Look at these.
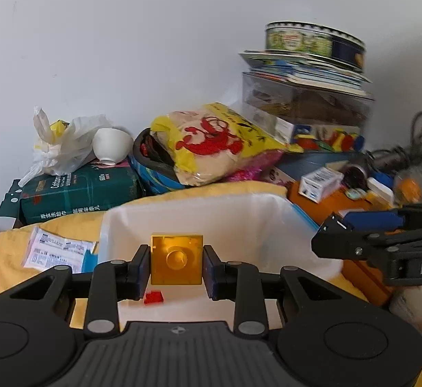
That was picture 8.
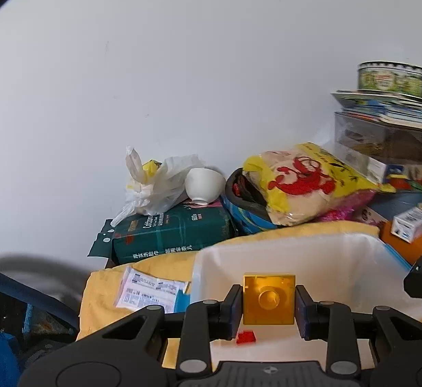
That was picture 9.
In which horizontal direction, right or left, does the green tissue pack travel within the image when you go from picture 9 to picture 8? left
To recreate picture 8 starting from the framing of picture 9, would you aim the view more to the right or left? right
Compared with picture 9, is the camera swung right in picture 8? yes
